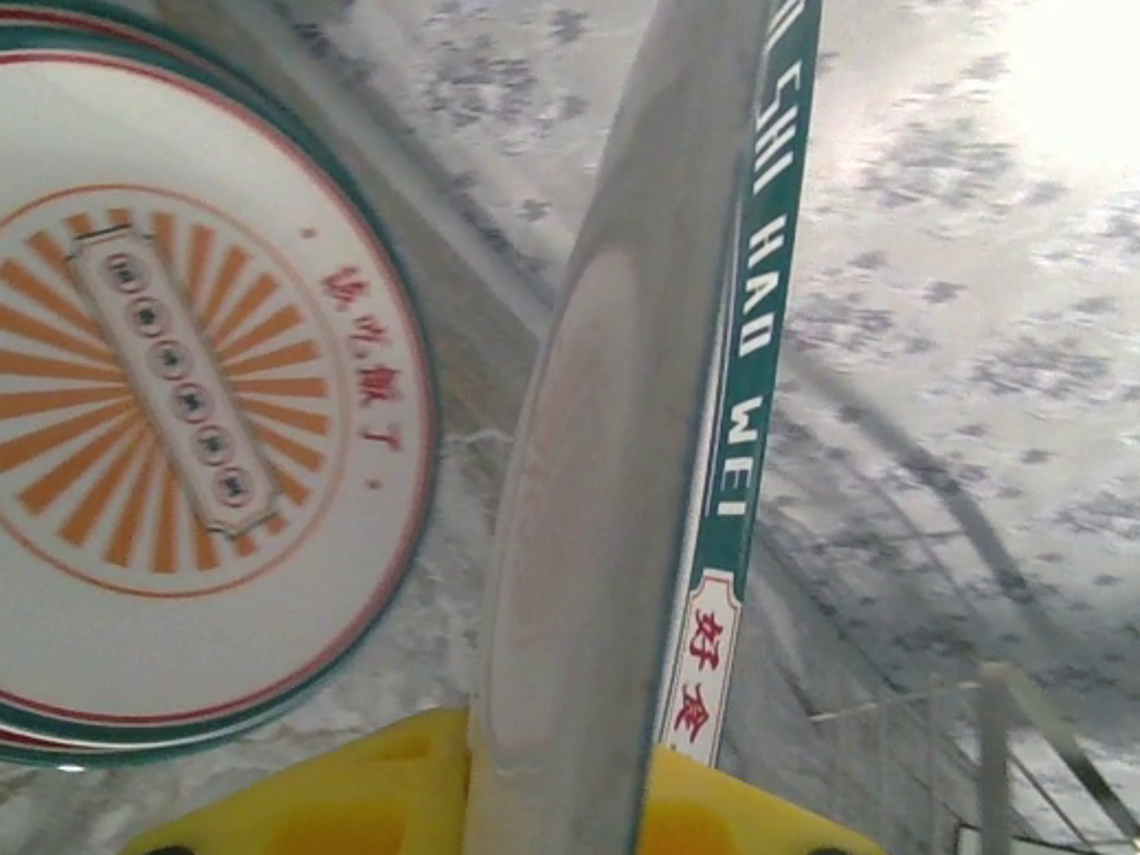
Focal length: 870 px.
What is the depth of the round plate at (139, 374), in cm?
22.1
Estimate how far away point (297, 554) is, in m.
0.24
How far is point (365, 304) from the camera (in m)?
0.28
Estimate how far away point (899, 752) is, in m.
0.57
